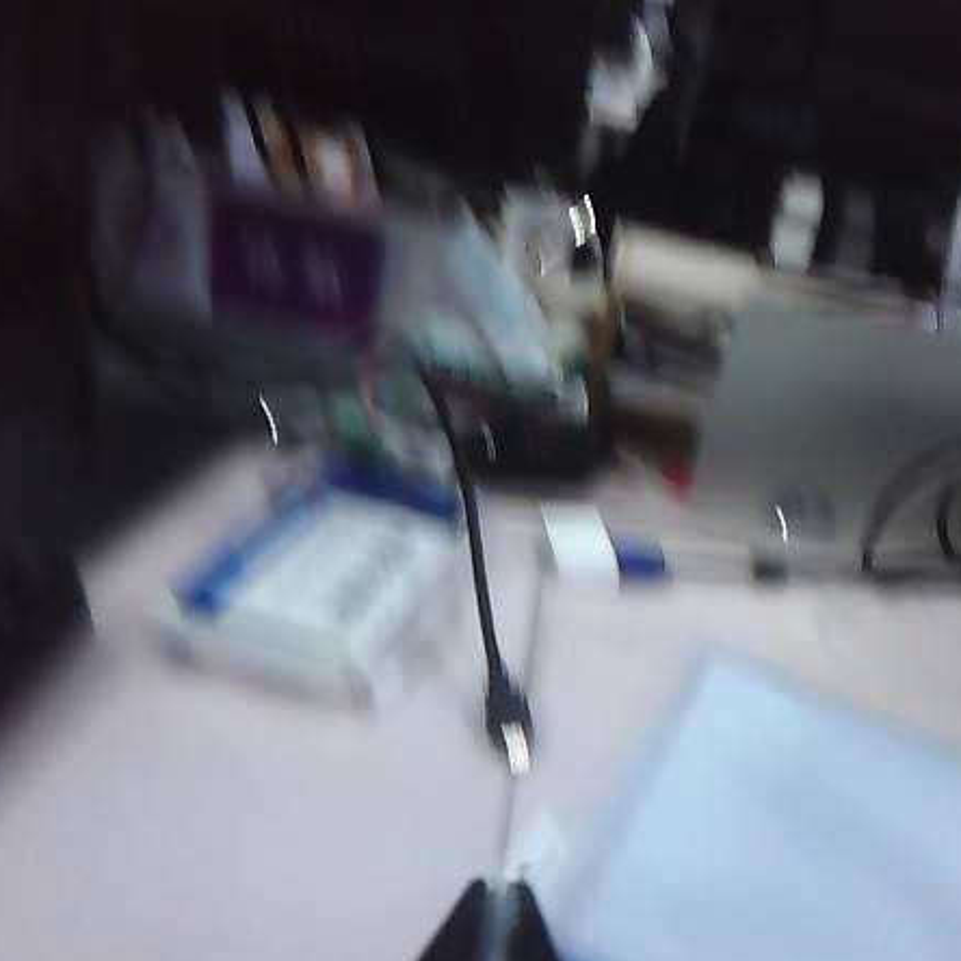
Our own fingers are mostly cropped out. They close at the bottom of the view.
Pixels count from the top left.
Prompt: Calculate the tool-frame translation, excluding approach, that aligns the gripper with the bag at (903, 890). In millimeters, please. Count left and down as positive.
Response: -138, 260

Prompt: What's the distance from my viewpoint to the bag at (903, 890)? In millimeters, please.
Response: 418

